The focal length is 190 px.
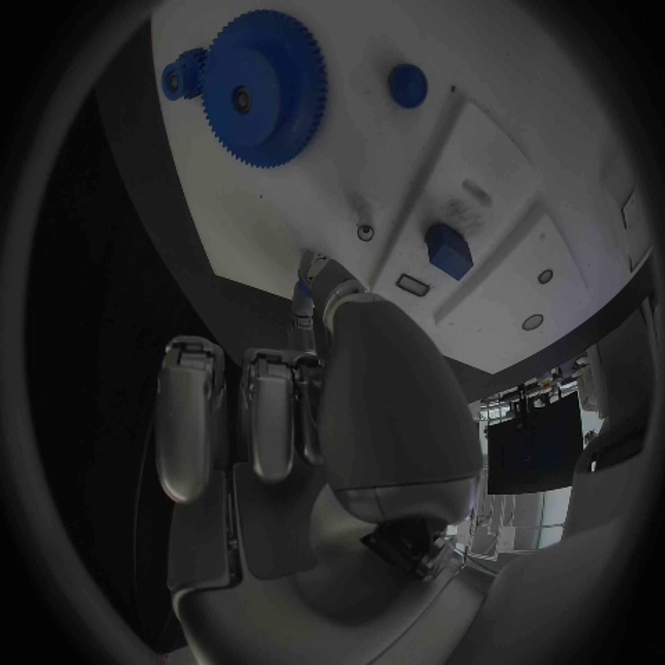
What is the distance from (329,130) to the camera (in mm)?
72

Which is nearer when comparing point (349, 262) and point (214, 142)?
point (214, 142)

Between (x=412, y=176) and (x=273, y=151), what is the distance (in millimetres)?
71

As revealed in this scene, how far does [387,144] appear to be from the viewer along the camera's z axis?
0.071 meters

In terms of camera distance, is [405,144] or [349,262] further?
[349,262]

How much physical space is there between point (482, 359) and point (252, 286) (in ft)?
0.947

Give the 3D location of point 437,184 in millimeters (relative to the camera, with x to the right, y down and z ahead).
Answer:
(54, -58, 73)

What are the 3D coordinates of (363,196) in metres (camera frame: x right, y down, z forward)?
(0.020, -0.062, 0.096)

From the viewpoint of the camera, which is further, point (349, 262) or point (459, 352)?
point (459, 352)

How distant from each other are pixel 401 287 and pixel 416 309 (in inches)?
1.08

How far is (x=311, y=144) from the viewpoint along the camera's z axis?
79mm

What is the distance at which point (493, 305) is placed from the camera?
0.388 feet

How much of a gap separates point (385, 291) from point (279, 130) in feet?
0.373

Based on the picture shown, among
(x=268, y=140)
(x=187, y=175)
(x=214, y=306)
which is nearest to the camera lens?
(x=268, y=140)

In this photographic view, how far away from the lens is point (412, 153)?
0.070 m

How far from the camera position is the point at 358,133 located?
7.0 cm

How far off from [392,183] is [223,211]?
0.402 ft

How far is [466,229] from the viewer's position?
84 mm

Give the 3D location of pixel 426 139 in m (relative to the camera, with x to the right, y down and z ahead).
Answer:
(0.046, -0.072, 0.063)

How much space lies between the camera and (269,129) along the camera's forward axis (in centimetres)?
6.0

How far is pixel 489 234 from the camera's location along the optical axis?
0.080 m

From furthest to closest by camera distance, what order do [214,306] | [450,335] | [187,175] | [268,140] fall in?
[214,306], [450,335], [187,175], [268,140]

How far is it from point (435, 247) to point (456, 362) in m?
0.190
